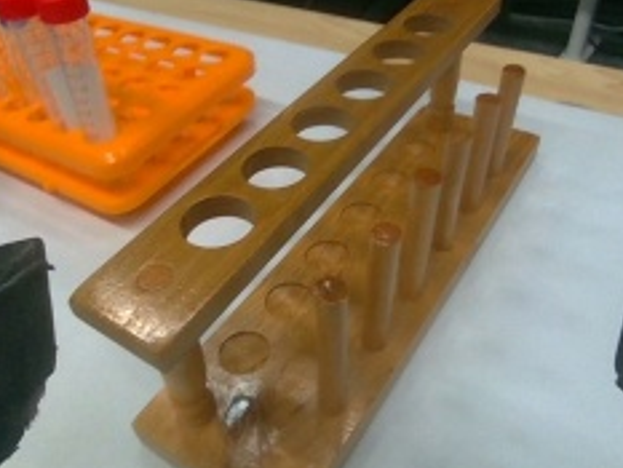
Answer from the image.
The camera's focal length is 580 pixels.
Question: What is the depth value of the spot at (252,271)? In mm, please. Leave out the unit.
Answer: 163

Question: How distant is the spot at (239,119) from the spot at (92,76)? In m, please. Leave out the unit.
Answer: 0.107

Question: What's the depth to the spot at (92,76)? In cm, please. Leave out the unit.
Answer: 24.9

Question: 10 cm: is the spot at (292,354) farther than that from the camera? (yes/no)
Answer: yes

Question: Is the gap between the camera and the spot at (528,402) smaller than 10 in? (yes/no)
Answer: yes

